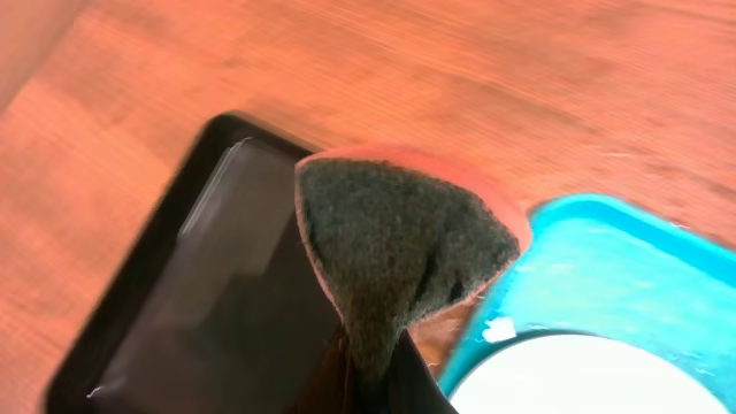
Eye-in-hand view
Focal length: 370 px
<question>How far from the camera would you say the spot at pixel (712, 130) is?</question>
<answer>27.5 centimeters</answer>
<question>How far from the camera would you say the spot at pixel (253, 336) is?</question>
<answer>29.5 centimeters</answer>
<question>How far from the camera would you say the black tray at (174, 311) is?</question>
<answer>31.0 centimeters</answer>
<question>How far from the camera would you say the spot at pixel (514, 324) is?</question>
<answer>26.6 centimeters</answer>
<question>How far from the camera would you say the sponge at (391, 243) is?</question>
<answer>8.0 centimeters</answer>
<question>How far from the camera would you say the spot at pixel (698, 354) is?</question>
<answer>24.3 centimeters</answer>
